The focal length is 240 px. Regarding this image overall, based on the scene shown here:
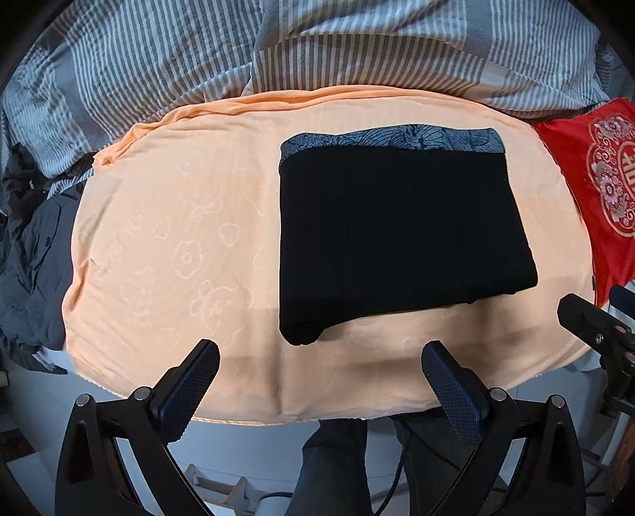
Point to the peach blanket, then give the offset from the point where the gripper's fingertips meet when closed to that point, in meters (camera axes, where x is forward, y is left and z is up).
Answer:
(167,222), offset (0.163, 0.216, 0.102)

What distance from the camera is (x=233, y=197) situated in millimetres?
309

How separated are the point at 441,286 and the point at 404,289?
0.035m

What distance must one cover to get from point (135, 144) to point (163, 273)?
0.959ft

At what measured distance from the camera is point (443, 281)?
0.197m

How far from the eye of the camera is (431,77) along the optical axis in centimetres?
29.1

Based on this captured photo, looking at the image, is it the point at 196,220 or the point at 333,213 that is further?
the point at 196,220

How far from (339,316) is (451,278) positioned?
106 mm

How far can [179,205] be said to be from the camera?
0.301 metres

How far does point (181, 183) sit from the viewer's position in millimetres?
310

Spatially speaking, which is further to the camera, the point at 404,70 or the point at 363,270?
the point at 404,70

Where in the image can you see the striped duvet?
[159,59]

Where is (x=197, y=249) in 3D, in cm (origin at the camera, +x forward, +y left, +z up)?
(28.6, 15.7, 2.6)

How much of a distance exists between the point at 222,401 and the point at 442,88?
23.96 inches

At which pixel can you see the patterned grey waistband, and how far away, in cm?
(397, 136), 21.8 cm

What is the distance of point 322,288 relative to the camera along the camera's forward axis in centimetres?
20.4

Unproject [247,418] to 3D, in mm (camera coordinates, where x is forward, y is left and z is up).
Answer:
(243, 86, -178)

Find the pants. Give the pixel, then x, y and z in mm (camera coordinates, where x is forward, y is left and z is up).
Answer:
(397, 237), at (206, -68, 28)

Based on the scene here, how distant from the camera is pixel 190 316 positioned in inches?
10.45

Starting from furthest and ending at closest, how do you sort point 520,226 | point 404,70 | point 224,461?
point 224,461 → point 404,70 → point 520,226

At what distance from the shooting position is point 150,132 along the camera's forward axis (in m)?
0.327
